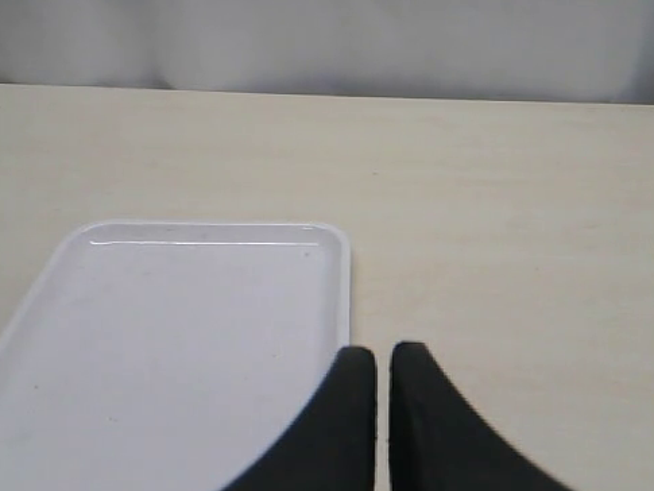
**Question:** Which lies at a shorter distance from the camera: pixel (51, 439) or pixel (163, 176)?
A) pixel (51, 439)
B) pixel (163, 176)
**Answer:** A

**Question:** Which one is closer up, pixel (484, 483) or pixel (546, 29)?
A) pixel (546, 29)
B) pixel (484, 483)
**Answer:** B

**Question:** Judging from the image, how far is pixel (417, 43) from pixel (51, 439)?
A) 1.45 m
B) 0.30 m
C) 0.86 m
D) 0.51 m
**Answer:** D

